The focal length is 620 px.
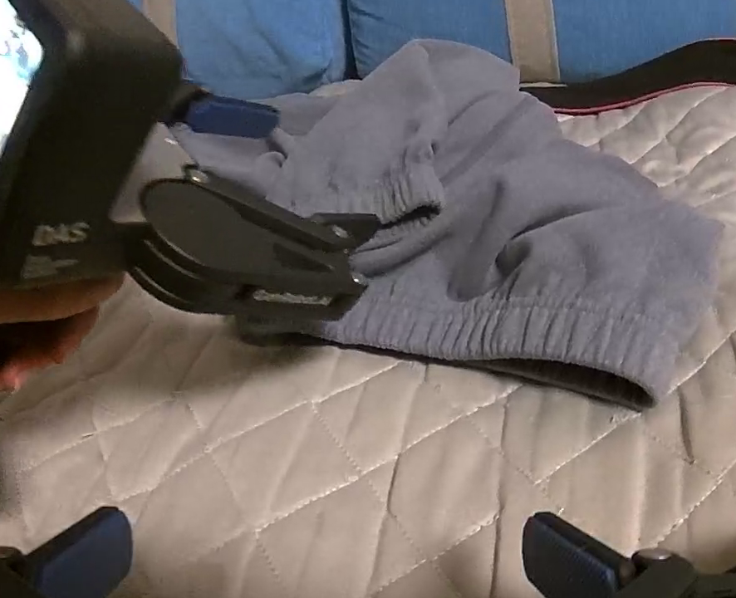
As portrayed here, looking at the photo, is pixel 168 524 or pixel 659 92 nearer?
pixel 168 524

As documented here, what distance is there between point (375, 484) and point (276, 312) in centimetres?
7.0

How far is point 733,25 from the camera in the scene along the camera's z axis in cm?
43.4

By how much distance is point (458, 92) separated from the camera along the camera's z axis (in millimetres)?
344

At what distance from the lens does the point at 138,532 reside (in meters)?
0.209

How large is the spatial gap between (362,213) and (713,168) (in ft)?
0.812

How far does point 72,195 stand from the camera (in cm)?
13.0

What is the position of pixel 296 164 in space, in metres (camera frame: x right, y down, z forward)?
(-0.038, -0.074, 0.333)

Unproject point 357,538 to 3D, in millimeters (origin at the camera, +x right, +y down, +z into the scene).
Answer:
(-3, 79, 195)

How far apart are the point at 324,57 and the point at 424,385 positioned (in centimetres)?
45.5

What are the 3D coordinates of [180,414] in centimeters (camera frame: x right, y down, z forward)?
(-8.1, 4.9, 25.7)

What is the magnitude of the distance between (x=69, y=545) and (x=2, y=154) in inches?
3.33

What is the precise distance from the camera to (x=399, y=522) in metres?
0.197

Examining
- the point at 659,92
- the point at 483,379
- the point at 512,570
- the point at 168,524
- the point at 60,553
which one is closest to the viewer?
the point at 60,553

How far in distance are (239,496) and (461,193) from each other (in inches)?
6.33

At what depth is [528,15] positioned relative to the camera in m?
0.505

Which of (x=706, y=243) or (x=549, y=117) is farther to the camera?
(x=549, y=117)

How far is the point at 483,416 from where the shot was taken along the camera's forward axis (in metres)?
0.227

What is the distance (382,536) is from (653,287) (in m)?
0.135

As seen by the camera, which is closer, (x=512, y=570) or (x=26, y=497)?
(x=512, y=570)

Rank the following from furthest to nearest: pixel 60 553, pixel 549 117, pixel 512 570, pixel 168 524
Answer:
1. pixel 549 117
2. pixel 168 524
3. pixel 512 570
4. pixel 60 553

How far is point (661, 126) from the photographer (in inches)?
16.28

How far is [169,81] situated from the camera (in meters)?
0.126
